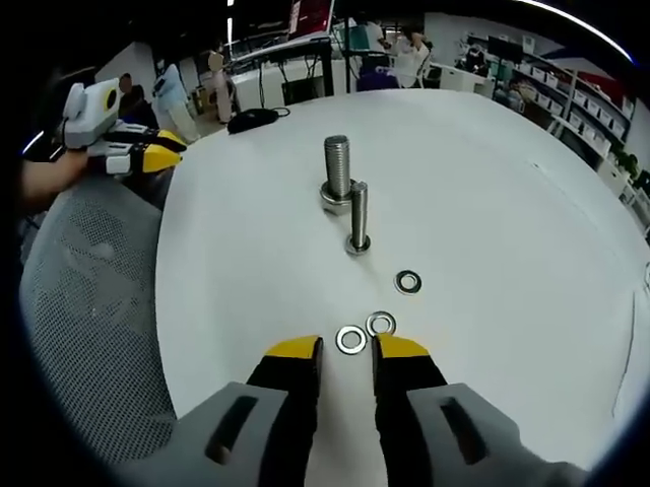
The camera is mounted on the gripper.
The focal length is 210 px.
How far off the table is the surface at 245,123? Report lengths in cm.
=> 1.8 centimetres
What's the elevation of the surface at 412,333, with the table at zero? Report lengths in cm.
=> 0.0 centimetres
